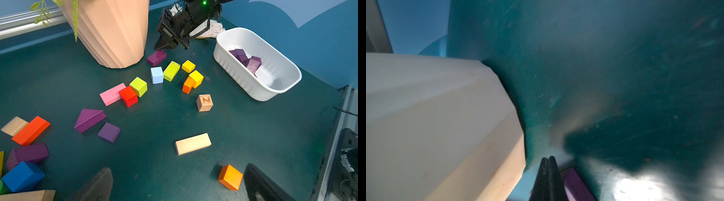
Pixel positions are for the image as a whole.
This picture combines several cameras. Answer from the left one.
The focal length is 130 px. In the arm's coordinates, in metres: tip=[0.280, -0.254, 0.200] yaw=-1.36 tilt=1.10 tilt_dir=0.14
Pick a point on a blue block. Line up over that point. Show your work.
Blue block: pixel (22, 175)
Where the gripper would land: (162, 185)
Gap right in the image: about -0.217 m
Gap up in the image: about 0.010 m
Image right, in the arm's axes = (cos(yaw), sin(yaw)) = (cos(-1.36), sin(-1.36)) = (0.209, -0.978)
Image up, in the arm's axes = (-sin(yaw), cos(yaw)) = (0.978, 0.209)
Move = gap right * image right + gap up * image up = -0.217 * (0.209, -0.978) + 0.010 * (0.978, 0.209) = (-0.036, 0.214) m
Goal = tip + move = (0.280, -0.254) + (-0.036, 0.214) = (0.244, -0.040) m
Distance to move = sqrt((-0.036)^2 + 0.214^2) = 0.217 m
Lined up already (within 0.02 m)? 0.217 >= 0.02, so no
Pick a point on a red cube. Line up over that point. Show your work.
Red cube: pixel (128, 95)
Where the gripper would land: (162, 185)
Gap right in the image: about -0.087 m
Gap up in the image: about 0.155 m
Image right, in the arm's axes = (cos(yaw), sin(yaw)) = (cos(-1.36), sin(-1.36)) = (0.209, -0.978)
Image up, in the arm's axes = (-sin(yaw), cos(yaw)) = (0.978, 0.209)
Move = gap right * image right + gap up * image up = -0.087 * (0.209, -0.978) + 0.155 * (0.978, 0.209) = (0.133, 0.117) m
Goal = tip + move = (0.280, -0.254) + (0.133, 0.117) = (0.413, -0.137) m
Distance to move = sqrt(0.133^2 + 0.117^2) = 0.177 m
Lined up already (within 0.02 m)? 0.177 >= 0.02, so no
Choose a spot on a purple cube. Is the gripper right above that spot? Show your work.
Purple cube: pixel (108, 132)
Where the gripper would land: (162, 185)
Gap right in the image: about -0.113 m
Gap up in the image: about 0.083 m
Image right, in the arm's axes = (cos(yaw), sin(yaw)) = (cos(-1.36), sin(-1.36)) = (0.209, -0.978)
Image up, in the arm's axes = (-sin(yaw), cos(yaw)) = (0.978, 0.209)
Move = gap right * image right + gap up * image up = -0.113 * (0.209, -0.978) + 0.083 * (0.978, 0.209) = (0.058, 0.128) m
Goal = tip + move = (0.280, -0.254) + (0.058, 0.128) = (0.338, -0.126) m
Distance to move = sqrt(0.058^2 + 0.128^2) = 0.141 m
Lined up (within 0.02 m)? 0.141 >= 0.02, so no
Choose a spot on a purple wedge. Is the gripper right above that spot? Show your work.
Purple wedge: pixel (89, 118)
Where the gripper would land: (162, 185)
Gap right in the image: about -0.153 m
Gap up in the image: about 0.102 m
Image right, in the arm's axes = (cos(yaw), sin(yaw)) = (cos(-1.36), sin(-1.36)) = (0.209, -0.978)
Image up, in the arm's axes = (-sin(yaw), cos(yaw)) = (0.978, 0.209)
Move = gap right * image right + gap up * image up = -0.153 * (0.209, -0.978) + 0.102 * (0.978, 0.209) = (0.068, 0.171) m
Goal = tip + move = (0.280, -0.254) + (0.068, 0.171) = (0.348, -0.083) m
Distance to move = sqrt(0.068^2 + 0.171^2) = 0.184 m
Lined up (within 0.02 m)? 0.184 >= 0.02, so no
